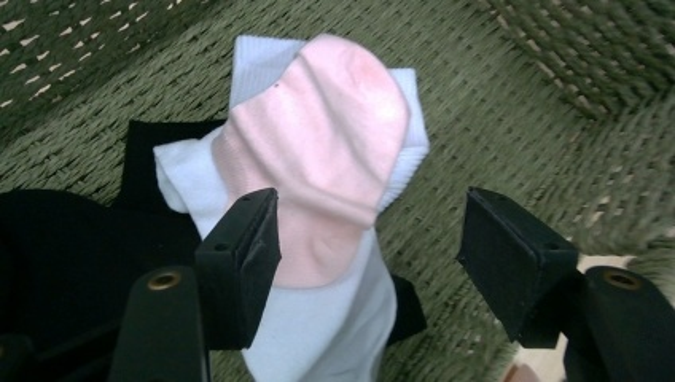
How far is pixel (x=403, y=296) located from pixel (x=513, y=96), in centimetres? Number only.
17.5

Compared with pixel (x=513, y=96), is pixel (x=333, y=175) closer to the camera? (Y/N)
Y

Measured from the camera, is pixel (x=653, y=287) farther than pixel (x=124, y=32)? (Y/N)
N

